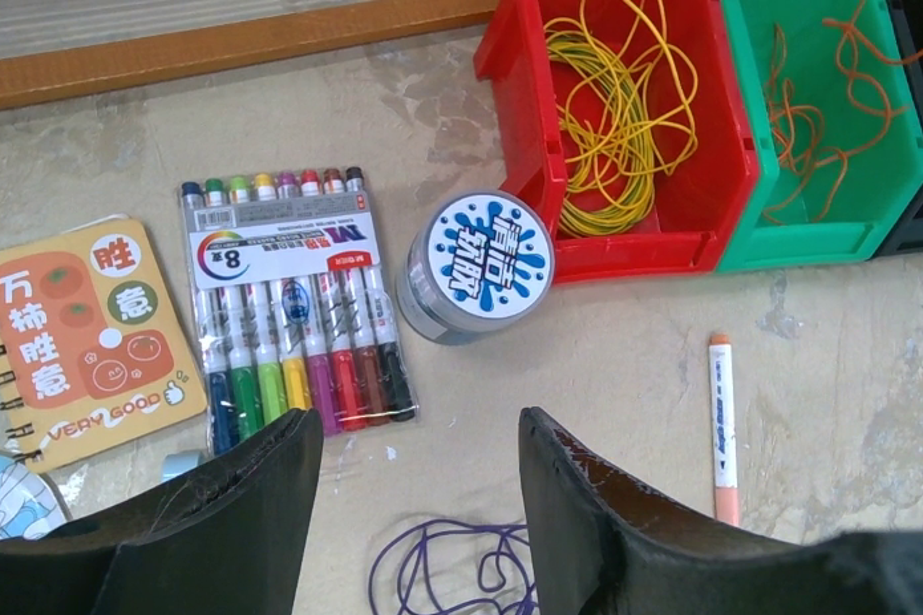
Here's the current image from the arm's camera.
Query: From the camera's view, to sweep the orange spiral notebook away from the gripper, do you sweep to the right?
Result: no
Query: Of the left or right border of the picture, which does the orange spiral notebook sit away from?
Result: right
